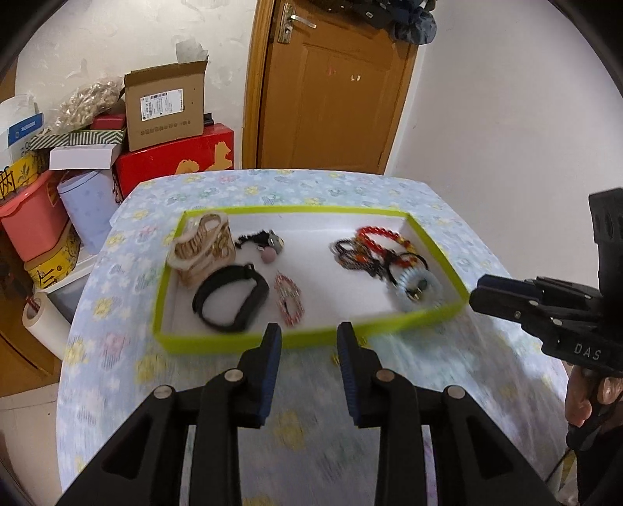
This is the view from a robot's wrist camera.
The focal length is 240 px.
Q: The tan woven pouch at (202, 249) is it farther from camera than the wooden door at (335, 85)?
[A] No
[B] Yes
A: [A]
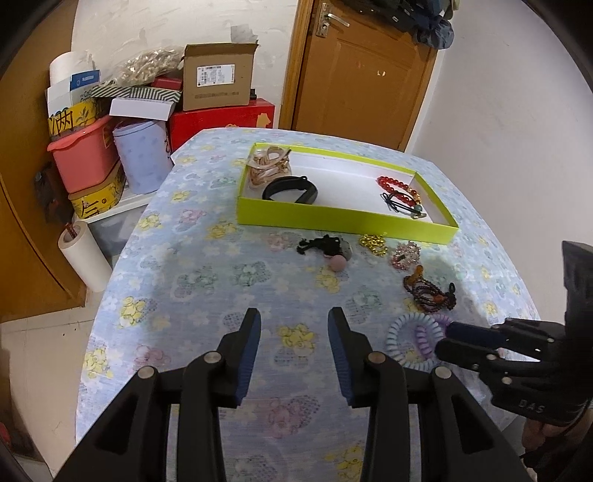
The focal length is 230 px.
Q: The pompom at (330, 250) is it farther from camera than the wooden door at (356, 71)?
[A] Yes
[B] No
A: [B]
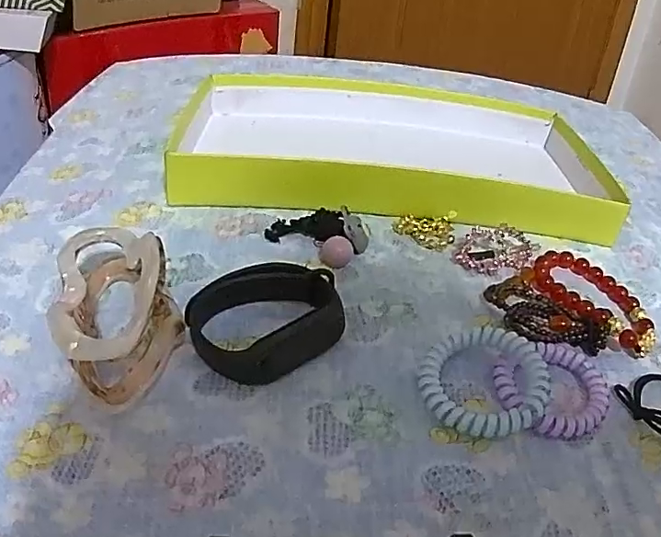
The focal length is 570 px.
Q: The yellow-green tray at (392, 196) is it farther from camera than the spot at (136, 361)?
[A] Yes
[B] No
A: [A]
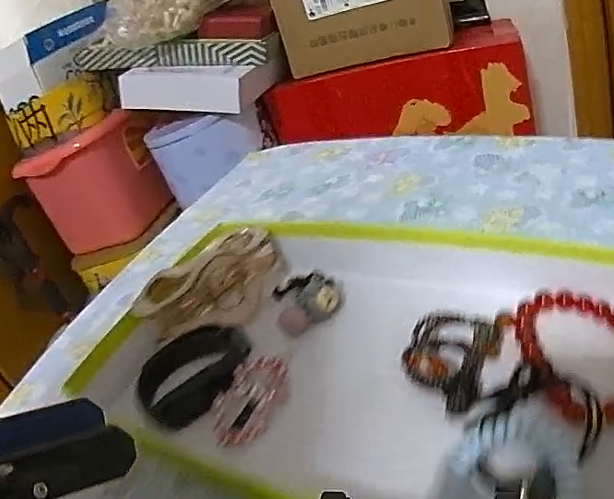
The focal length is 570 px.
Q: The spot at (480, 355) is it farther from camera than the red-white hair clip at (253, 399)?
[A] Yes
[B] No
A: [B]
